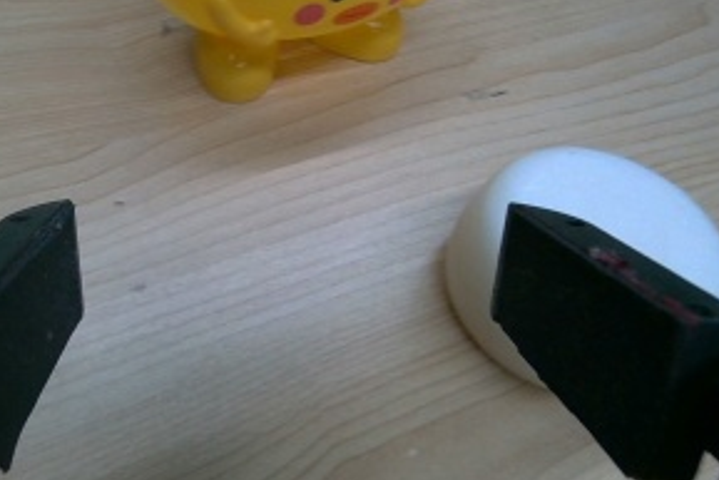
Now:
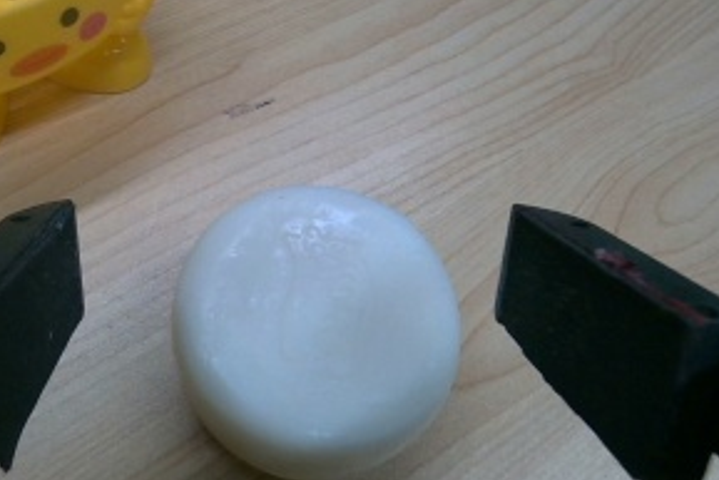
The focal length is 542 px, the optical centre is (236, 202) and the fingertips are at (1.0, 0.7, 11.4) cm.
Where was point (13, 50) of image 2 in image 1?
[348, 0]
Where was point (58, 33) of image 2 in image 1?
out of view
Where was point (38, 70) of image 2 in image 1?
[348, 22]
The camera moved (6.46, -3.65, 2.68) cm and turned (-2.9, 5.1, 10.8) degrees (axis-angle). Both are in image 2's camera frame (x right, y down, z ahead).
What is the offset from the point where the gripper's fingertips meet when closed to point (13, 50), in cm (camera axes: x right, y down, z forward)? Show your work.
In image 1: (348, 0)
Lens distortion: small
Corrected for the turn = (348, 0) rotated by (2.9, -5.1, -10.8) degrees = (258, -42)
Shift in x = 258 - 13 = 245 px
Pixels from centre = 258 - 236 = 22 px
Depth = (focal length · move right - pixels from centre · move ahead) / shift = (542 · 6.46 - 22 · 2.68) / 245 = (3501.32 - 58.96) / 245 = 3442.36 / 245 = 14.1 cm
Right of the camera = (x - centre x) · depth / focal length = (13 - 236) · 14.1 / 542 = -5.8 cm
Down from the camera = (y - centre y) · depth / focal length = (50 - 202) · 14.1 / 542 = -4.0 cm
From the fingertips = (right, down, depth) - fingertips = (-5.8, -4.0, 14.1) - (1.0, 0.7, 11.4) = (-6.8, -4.7, 2.7) cm
If I closed now, would that point be between the fingertips? no
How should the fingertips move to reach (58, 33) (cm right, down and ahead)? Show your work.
In image 1: out of view, so can't triangulate
Depth ≈ 14.4 cm
Right of the camera = (x - centre x) · depth / focal length = (58 - 236) · 14.4 / 542 = -4.7 cm
Down from the camera = (y - centre y) · depth / focal length = (33 - 202) · 14.4 / 542 = -4.5 cm
From the fingertips = (right, down, depth) - fingertips = (-4.7, -4.5, 14.4) - (1.0, 0.7, 11.4) = (-5.7, -5.2, 3.0) cm
If I closed now, would that point be between the fingertips? no
